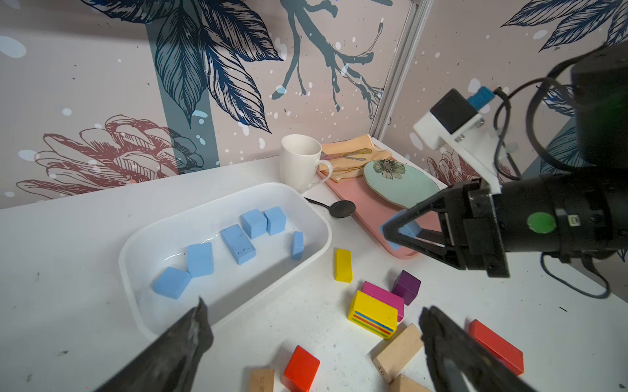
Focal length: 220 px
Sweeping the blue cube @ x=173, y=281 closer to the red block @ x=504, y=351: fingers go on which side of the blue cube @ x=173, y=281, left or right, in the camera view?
left
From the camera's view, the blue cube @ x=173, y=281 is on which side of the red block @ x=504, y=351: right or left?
left
